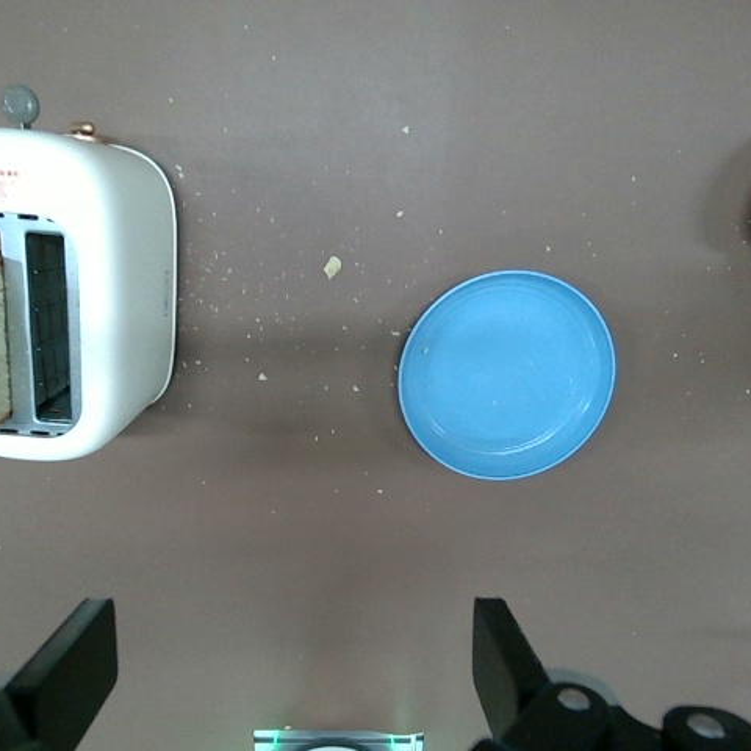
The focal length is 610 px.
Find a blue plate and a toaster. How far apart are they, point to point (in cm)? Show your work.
Blue plate: at (509, 359), depth ≈ 56.5 cm
Toaster: at (74, 207), depth ≈ 37.8 cm
Offset across the image ≈ 33.7 cm
Depth offset = 56.5 − 37.8 = 18.7 cm
Straight-line distance = √(offset across the image² + depth offset²) = √(33.7² + 18.7²) = 38.5 cm
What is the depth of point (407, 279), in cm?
54.9
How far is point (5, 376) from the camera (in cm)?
40.6
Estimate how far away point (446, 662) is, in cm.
66.2
